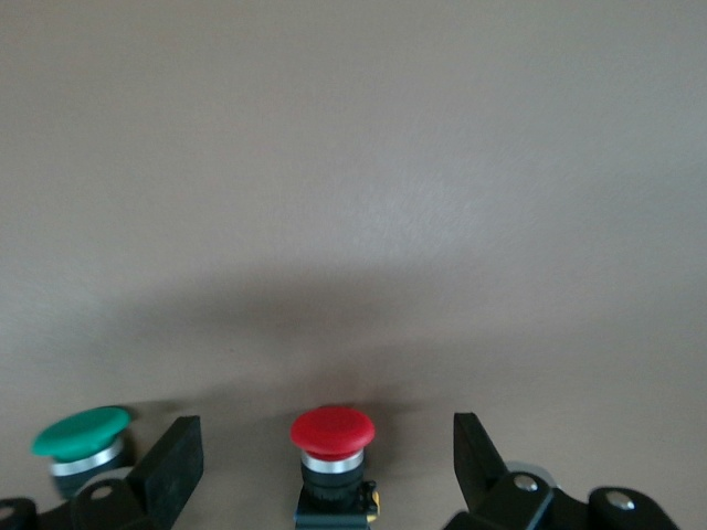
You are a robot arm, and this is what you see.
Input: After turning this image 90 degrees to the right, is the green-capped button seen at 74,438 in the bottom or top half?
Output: top
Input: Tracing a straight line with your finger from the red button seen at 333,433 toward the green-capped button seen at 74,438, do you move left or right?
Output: left
